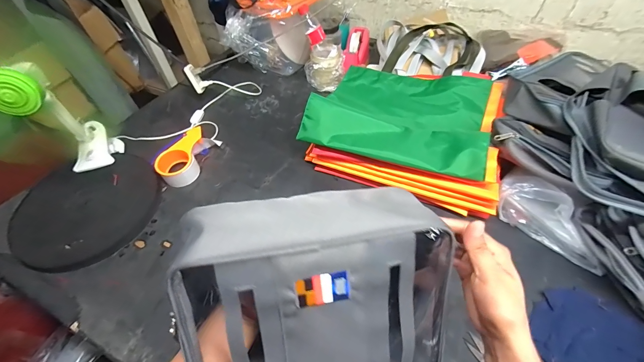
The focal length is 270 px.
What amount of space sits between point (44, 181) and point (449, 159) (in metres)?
0.87

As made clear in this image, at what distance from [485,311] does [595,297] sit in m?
0.37

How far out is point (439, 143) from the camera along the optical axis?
1.775 feet

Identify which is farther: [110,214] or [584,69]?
[584,69]

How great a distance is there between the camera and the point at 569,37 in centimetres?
85.7

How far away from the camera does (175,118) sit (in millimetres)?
818

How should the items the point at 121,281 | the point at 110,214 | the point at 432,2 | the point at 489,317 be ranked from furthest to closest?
1. the point at 432,2
2. the point at 110,214
3. the point at 121,281
4. the point at 489,317

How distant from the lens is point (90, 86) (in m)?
0.96

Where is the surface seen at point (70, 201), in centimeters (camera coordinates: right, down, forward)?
(-53.4, 4.4, 57.6)

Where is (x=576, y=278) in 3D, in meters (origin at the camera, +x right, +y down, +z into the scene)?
(0.448, 0.172, 0.478)

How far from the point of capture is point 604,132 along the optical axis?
43.5 cm

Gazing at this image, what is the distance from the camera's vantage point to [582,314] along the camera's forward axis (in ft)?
1.41

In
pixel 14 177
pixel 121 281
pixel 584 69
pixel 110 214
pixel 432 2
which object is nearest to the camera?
pixel 121 281

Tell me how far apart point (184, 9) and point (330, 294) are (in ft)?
3.94

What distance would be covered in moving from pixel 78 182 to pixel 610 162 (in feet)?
3.35

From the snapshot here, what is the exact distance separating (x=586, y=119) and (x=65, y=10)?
121.6 centimetres

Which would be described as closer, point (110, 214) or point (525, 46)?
point (110, 214)

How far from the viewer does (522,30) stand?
89.5 cm

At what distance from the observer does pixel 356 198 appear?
27.8 centimetres

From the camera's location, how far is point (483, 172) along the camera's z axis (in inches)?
19.39

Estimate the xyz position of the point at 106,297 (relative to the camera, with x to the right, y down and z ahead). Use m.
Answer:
(-0.388, 0.209, 0.488)

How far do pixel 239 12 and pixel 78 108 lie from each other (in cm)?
75.5
